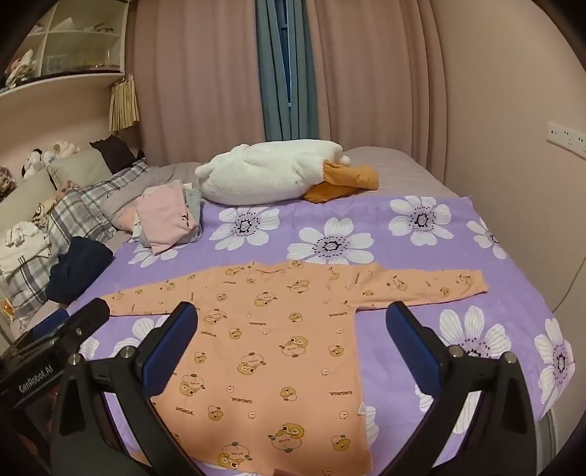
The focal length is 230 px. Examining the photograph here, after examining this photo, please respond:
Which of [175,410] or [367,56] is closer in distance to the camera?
[175,410]

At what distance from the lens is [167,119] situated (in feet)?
4.305

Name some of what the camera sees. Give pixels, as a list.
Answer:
- wall (513, 110)

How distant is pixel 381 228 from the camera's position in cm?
66.5

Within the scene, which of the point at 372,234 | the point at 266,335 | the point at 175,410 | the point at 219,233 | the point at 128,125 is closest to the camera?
the point at 175,410

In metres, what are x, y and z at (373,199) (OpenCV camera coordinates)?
(0.260, -0.132, 0.698)

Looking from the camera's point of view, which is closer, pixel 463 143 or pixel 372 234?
pixel 372 234

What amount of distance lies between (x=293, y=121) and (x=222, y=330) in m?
1.292

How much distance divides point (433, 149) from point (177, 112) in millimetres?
1844

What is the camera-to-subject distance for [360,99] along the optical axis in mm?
1173

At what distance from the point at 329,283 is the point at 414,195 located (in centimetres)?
52.4

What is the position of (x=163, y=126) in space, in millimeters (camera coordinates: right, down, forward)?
(-989, -865, 1339)

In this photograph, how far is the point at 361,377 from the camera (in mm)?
295

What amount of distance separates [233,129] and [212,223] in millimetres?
918

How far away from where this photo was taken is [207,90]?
120.8 centimetres

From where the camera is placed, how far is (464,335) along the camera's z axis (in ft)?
1.020

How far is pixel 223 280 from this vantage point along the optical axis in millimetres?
531

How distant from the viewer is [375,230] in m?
0.663
